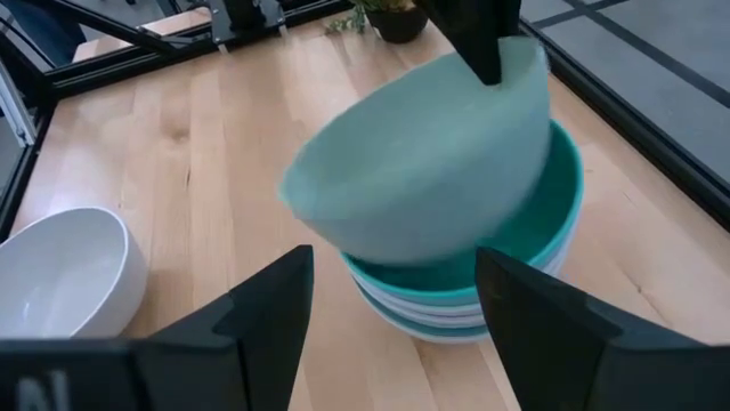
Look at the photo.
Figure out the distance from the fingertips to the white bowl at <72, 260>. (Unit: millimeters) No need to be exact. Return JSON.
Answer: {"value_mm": 397}
